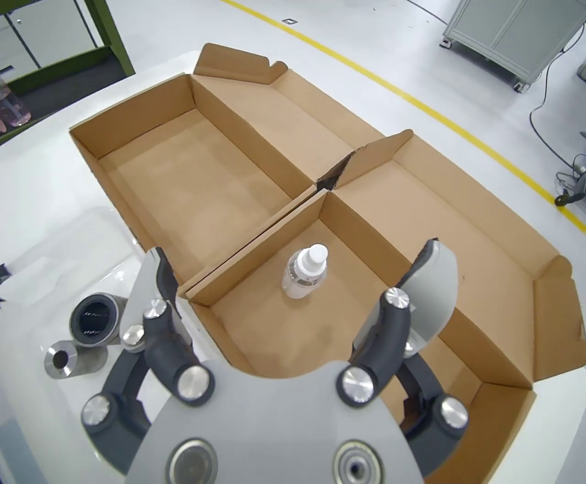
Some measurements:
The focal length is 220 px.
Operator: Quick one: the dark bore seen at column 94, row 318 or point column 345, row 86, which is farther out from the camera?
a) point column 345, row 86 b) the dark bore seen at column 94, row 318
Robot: a)
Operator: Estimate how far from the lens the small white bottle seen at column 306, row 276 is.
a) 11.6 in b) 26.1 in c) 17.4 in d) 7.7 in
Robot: d)
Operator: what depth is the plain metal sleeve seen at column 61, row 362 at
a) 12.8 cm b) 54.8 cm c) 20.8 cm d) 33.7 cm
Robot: c)
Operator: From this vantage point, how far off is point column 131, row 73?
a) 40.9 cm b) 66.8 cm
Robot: b)
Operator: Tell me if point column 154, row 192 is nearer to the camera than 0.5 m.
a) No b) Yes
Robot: b)
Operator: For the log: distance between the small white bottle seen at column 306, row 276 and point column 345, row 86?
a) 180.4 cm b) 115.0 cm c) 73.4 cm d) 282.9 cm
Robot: a)
